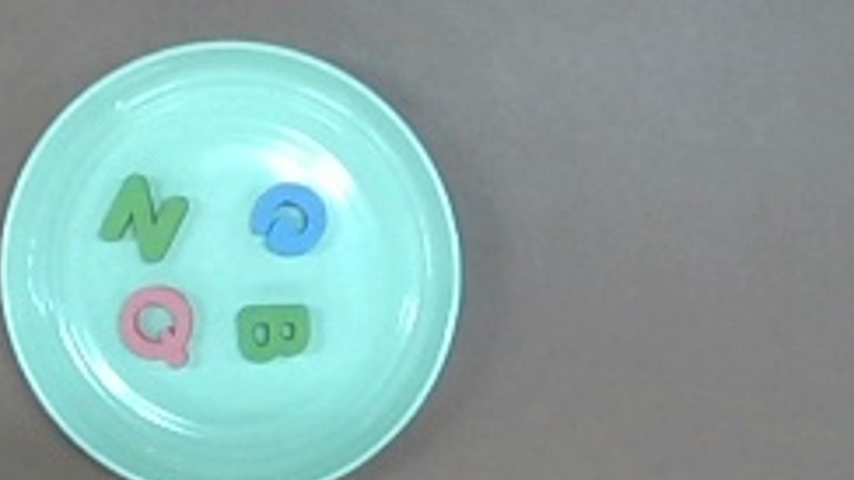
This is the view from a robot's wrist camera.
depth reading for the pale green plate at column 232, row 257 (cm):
60.4
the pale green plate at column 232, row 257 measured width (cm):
19.9
